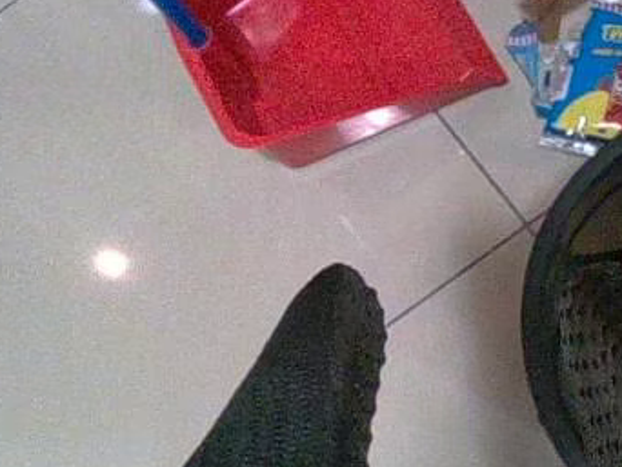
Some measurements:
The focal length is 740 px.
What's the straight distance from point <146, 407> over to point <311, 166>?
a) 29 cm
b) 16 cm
a
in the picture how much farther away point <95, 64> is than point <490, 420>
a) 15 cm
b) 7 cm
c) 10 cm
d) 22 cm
d
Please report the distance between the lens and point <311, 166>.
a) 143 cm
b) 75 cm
b
